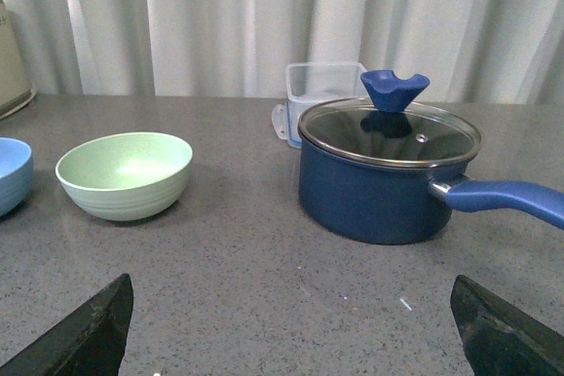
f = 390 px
<question>Going 4 inches along the direction the fingers point: short of the long handle near <510, 199> still? Yes or no?</question>
<answer>yes</answer>
<question>How far forward must the end effector still travel before its fingertips draw level with the green bowl near <124, 173>? Give it in inches. Roughly is fine. Digits only.</question>
<answer>13</answer>
<question>Where's the green bowl near <124, 173> relative to the claw, left or right?</question>
<answer>left</answer>
<question>For the long handle near <510, 199>, what's the left/right correction for the gripper? Give it in inches. Roughly is fine.</question>
<answer>right by 7</answer>
